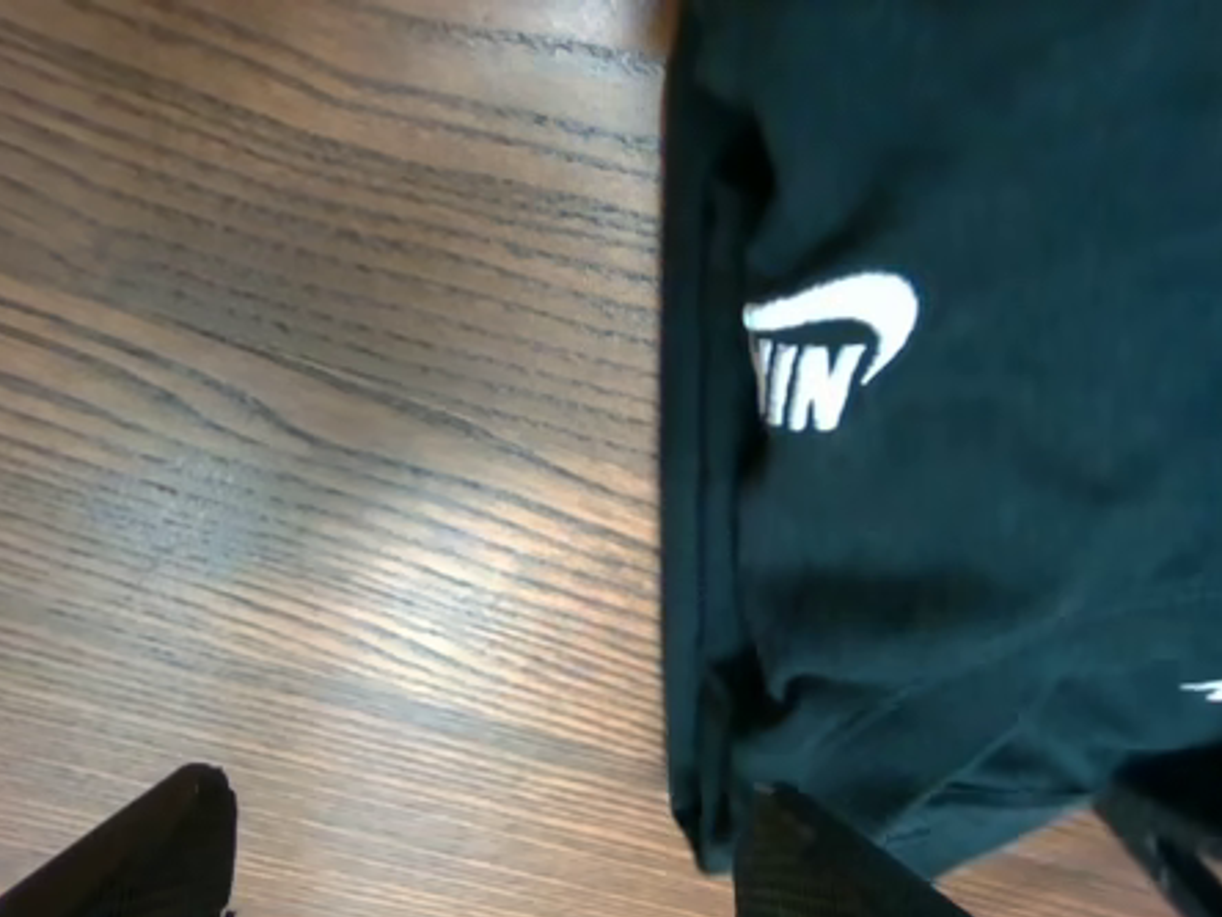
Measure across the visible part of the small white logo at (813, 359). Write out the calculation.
Actual size ≈ 2.8 cm
Edges: (758, 374), (907, 336)
Size in pixels = √((907 − 758)² + (374 − 336)²) = 154 px
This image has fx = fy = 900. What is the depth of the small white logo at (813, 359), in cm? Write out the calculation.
Distance from the camera = focal length × actual size / size in pixels = 900 × 2.8 / 154 = 16.4 cm
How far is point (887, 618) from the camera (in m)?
0.187
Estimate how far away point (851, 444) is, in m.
0.176
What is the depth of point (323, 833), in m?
0.233
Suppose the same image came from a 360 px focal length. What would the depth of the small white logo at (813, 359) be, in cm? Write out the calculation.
Distance from the camera = focal length × actual size / size in pixels = 360 × 2.8 / 154 = 6.5 cm
